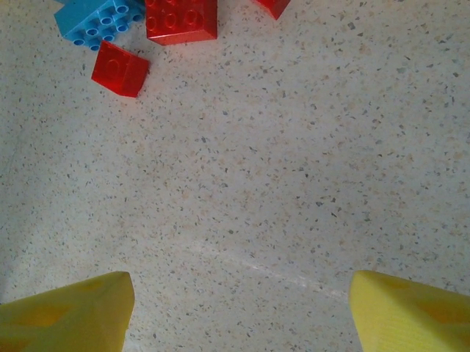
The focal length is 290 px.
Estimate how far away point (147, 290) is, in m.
0.27
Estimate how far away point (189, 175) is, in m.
0.23
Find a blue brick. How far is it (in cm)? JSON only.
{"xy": [95, 21], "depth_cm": 21.5}
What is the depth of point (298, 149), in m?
0.20
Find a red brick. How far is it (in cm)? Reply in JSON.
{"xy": [182, 17], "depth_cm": 19.3}
